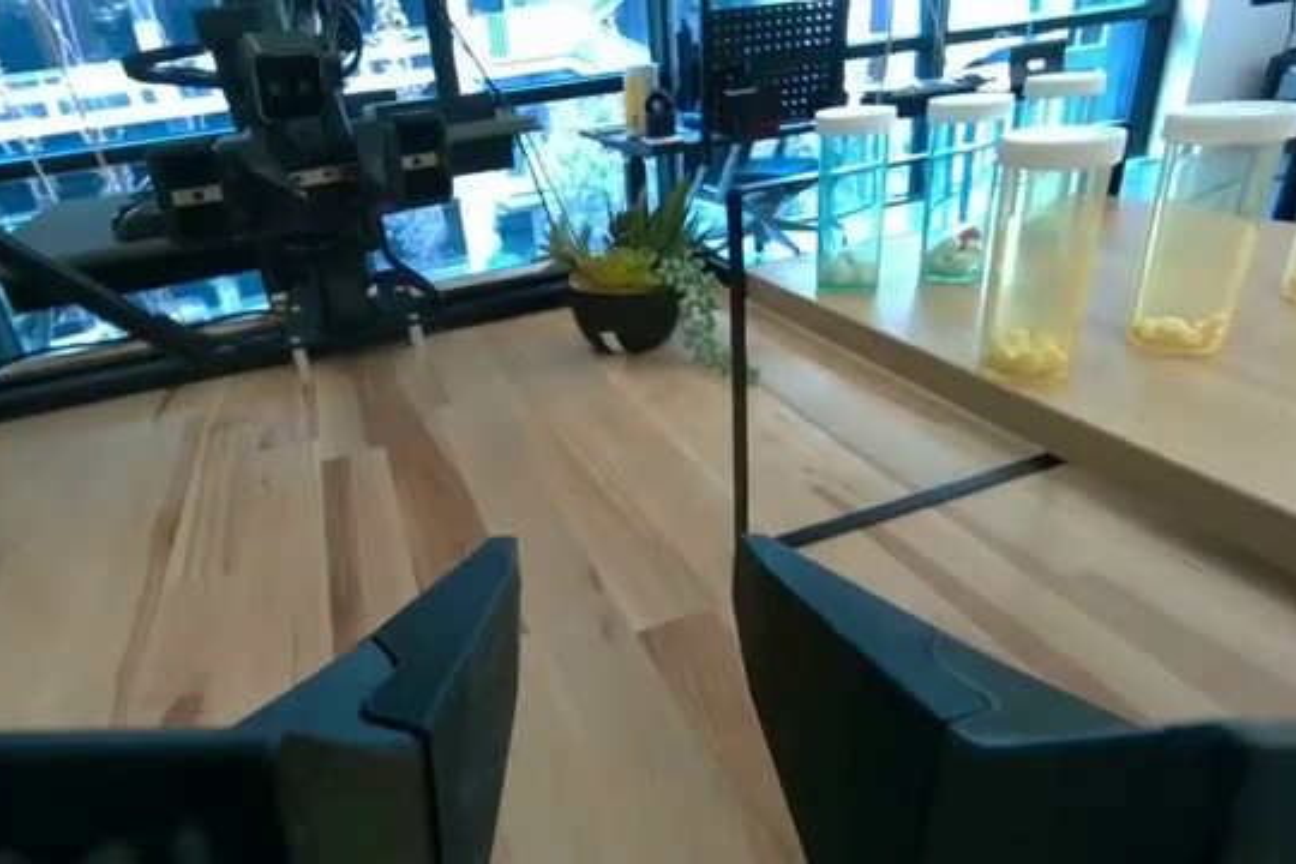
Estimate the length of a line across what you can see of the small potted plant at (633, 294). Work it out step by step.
Actual size ≈ 12.1 cm
Edge pixels: (571, 311), (710, 275)
Size in pixels = √((710 - 571)² + (311 - 275)²) = 144 px
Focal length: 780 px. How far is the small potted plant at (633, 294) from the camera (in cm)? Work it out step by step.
Distance from the camera = focal length × actual size / size in pixels = 780 × 12.1 / 144 = 65.5 cm
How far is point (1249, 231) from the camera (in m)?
0.199
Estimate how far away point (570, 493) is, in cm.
46.8
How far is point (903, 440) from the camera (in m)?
0.482
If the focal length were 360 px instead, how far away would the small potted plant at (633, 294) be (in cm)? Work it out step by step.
Distance from the camera = focal length × actual size / size in pixels = 360 × 12.1 / 144 = 30.2 cm
